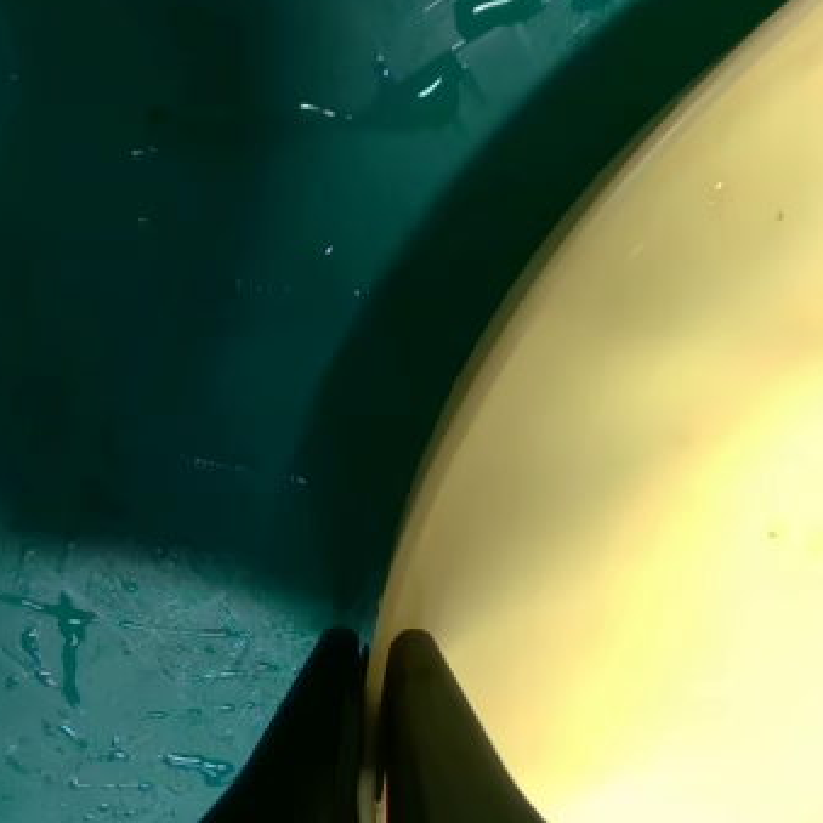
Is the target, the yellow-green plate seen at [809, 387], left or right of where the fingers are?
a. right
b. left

a. right

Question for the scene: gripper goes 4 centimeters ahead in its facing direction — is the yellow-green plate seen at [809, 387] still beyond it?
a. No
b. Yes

a. No

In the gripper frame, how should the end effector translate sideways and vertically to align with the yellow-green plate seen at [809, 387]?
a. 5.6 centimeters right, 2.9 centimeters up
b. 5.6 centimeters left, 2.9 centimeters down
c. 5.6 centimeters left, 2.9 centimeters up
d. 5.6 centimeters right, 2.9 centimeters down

a. 5.6 centimeters right, 2.9 centimeters up

